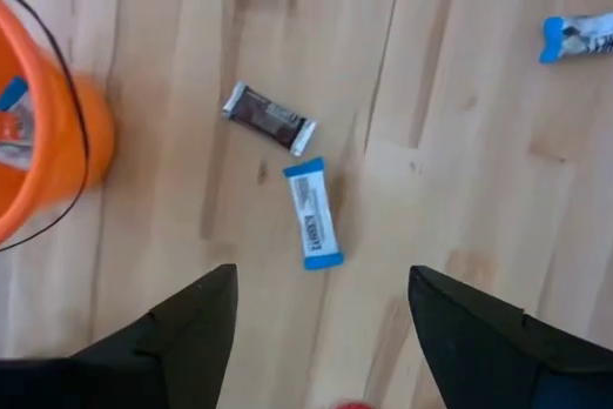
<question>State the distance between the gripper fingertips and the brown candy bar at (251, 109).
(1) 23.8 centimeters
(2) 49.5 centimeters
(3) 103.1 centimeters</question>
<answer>1</answer>
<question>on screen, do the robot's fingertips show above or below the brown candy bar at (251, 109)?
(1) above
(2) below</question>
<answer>2</answer>
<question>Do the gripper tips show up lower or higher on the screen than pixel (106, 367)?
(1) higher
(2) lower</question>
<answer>1</answer>
